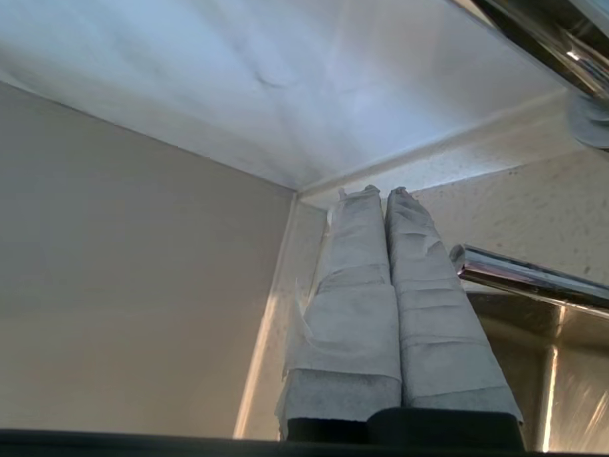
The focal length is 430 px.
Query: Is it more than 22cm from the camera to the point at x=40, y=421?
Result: yes
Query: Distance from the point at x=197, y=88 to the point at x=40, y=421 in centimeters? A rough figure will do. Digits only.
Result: 33
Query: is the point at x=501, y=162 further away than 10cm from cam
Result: yes
